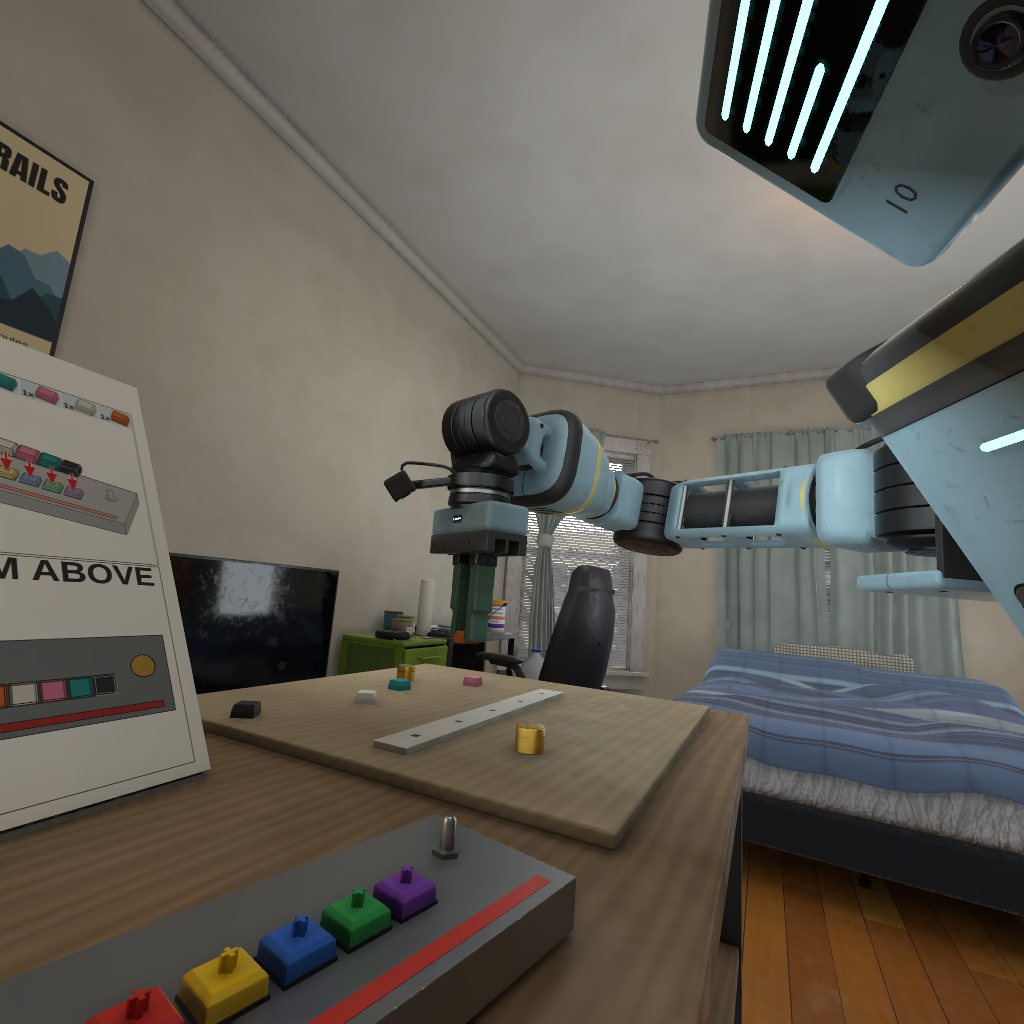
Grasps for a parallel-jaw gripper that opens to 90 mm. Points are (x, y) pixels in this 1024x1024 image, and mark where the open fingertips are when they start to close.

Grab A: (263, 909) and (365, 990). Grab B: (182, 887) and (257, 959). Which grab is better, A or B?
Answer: A

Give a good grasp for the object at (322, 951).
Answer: [[263, 923], [336, 984]]

